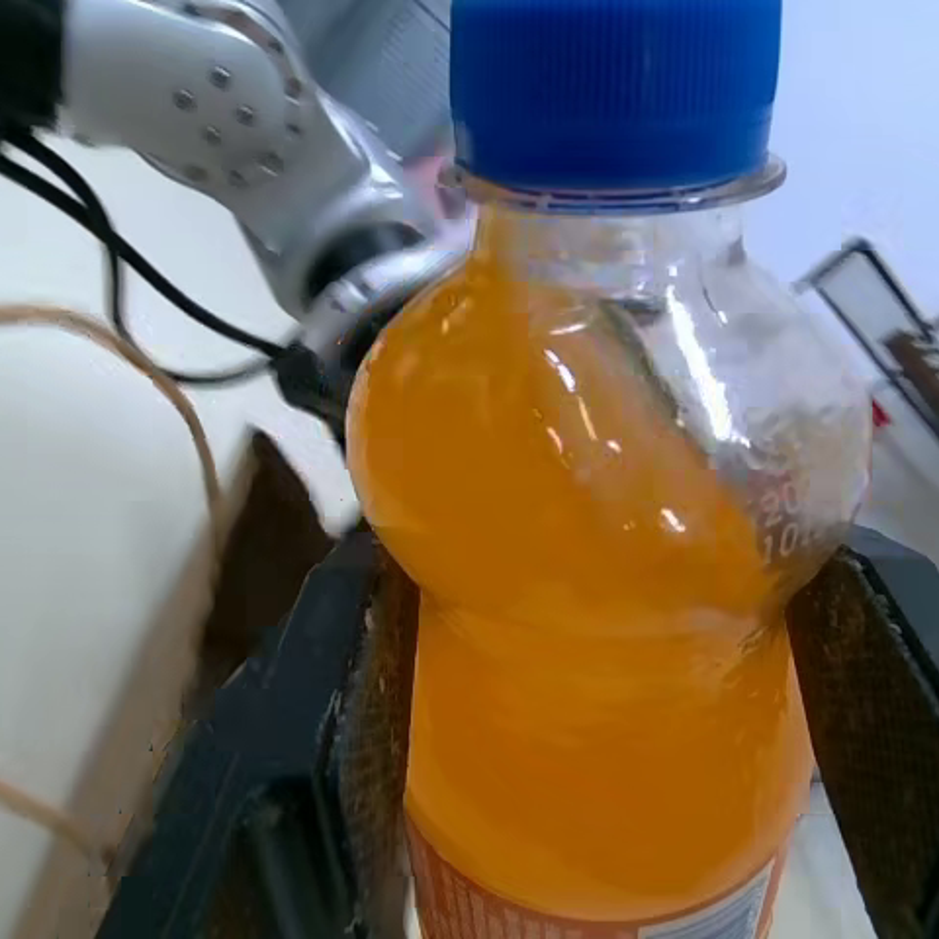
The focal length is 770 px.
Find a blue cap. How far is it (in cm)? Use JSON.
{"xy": [609, 96], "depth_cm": 5.8}
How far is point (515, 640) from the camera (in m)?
0.08
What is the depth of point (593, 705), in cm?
8.2
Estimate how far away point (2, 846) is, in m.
0.25
